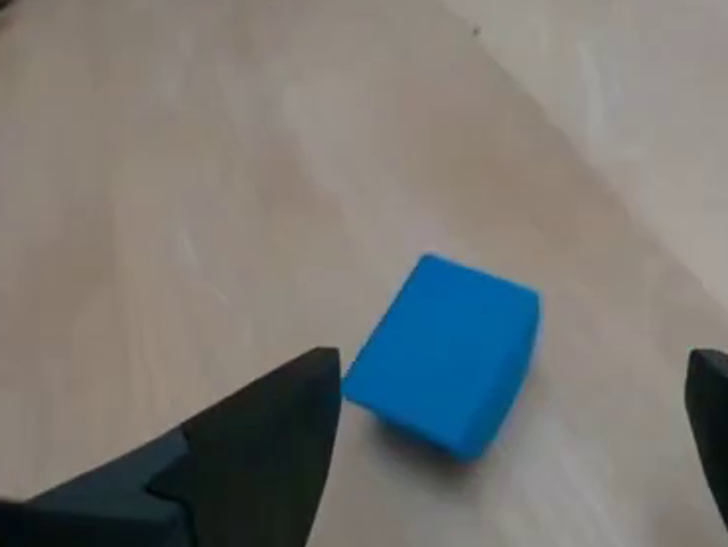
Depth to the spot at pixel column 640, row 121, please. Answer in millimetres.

187 mm.

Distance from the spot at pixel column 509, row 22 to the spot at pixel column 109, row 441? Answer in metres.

0.191 m.

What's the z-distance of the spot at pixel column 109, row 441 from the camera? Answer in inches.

6.7 in.

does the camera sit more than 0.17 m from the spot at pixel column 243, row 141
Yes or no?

Yes.

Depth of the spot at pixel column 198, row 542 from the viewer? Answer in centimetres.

6.3 cm.

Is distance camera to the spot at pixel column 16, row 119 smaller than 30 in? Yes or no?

Yes.

